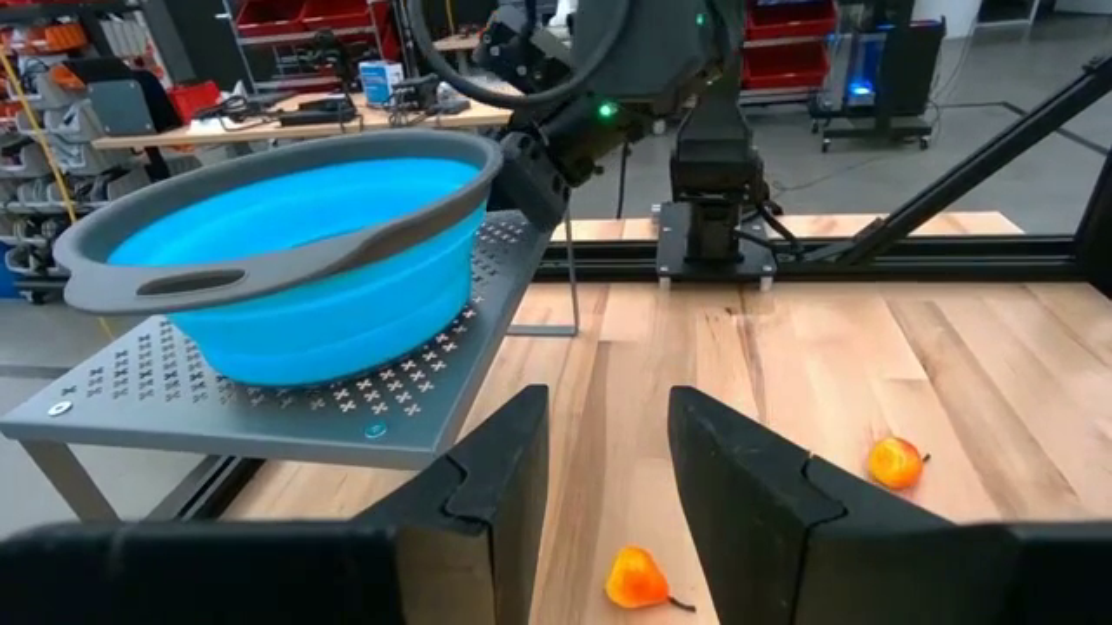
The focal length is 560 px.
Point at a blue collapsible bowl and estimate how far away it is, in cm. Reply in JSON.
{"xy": [296, 250], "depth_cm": 19.4}
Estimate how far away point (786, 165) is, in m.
3.322
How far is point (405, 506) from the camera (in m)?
0.062
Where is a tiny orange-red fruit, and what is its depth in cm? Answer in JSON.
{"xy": [893, 457], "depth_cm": 36.3}
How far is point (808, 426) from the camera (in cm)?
42.6
